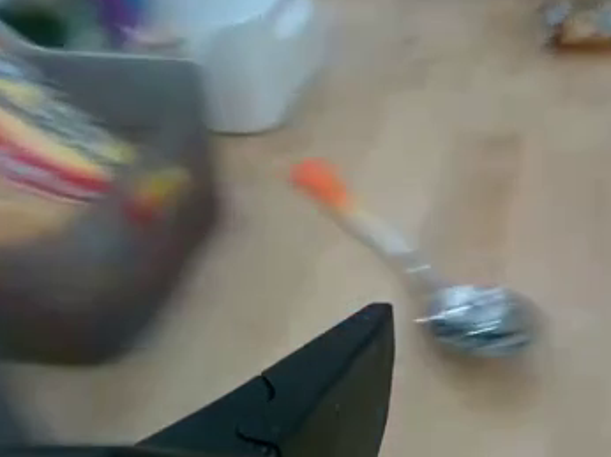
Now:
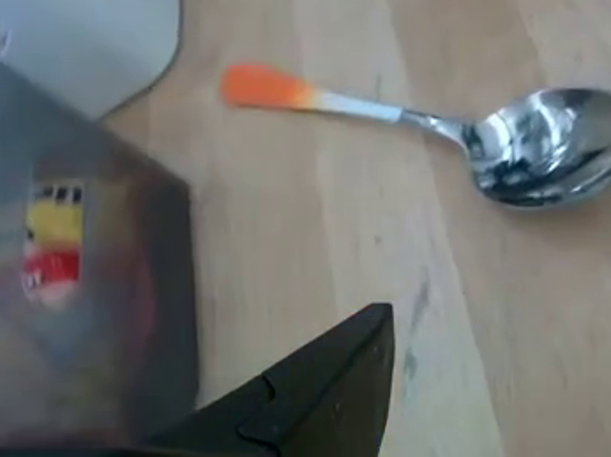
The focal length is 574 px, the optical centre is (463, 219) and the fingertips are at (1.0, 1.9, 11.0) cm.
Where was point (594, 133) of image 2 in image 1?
[517, 321]
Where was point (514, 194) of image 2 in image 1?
[451, 333]
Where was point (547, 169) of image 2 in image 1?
[480, 328]
